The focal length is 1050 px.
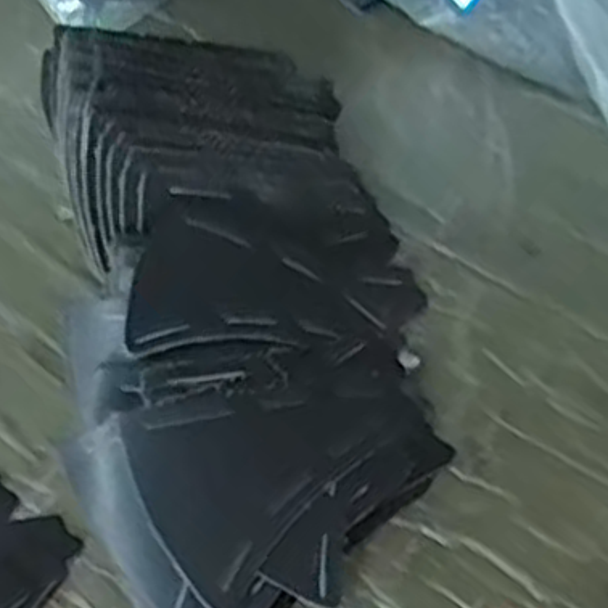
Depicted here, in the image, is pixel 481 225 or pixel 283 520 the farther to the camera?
pixel 481 225

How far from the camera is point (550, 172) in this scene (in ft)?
1.831

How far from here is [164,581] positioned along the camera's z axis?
39.1 centimetres

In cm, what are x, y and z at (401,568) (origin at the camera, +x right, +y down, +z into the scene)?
(4.0, 10.9, 42.5)

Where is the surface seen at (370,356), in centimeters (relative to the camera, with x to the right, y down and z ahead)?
(2.8, 2.3, 45.3)

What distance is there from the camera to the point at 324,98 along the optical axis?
56.6 centimetres

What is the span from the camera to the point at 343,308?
46.5 cm

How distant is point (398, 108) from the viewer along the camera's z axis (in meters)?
0.573

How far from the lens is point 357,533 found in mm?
415

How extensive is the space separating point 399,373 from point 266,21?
24.6 centimetres

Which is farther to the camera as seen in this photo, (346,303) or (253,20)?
(253,20)

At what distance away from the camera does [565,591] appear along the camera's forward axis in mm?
422

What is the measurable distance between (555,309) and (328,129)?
5.74 inches

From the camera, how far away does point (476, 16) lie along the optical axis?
582mm

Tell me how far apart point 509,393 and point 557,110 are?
180 millimetres

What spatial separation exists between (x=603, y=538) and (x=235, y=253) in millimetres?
196

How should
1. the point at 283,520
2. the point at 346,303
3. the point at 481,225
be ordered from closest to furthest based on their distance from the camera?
the point at 283,520, the point at 346,303, the point at 481,225

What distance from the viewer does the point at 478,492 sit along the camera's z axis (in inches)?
17.63

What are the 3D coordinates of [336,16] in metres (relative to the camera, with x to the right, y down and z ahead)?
(0.017, -0.158, 0.614)

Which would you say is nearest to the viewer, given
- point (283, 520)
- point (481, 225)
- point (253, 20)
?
point (283, 520)

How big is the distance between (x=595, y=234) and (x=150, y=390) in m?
0.240

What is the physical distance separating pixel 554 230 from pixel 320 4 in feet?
0.637
